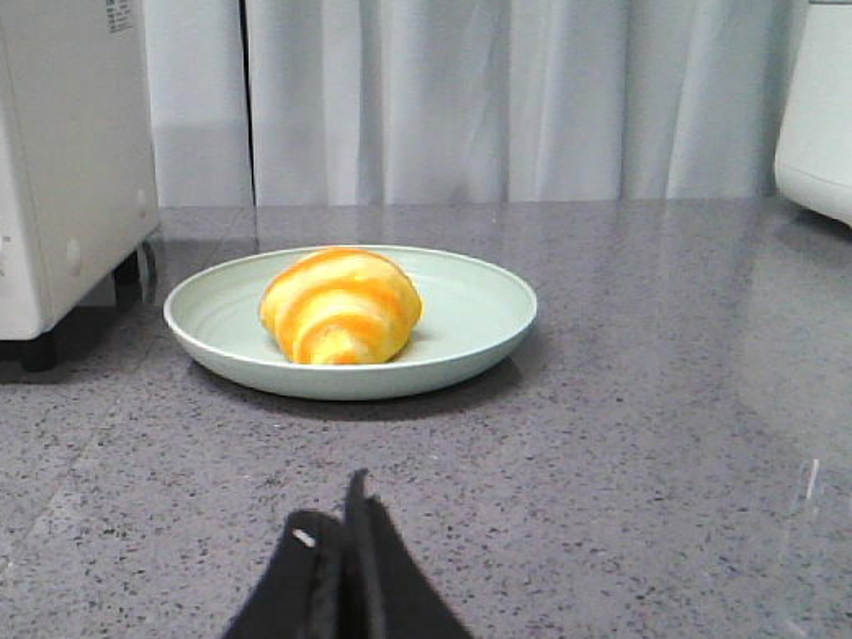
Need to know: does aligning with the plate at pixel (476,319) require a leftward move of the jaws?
No.
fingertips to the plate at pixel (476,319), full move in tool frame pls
Right by 80 mm; down by 72 mm; forward by 332 mm.
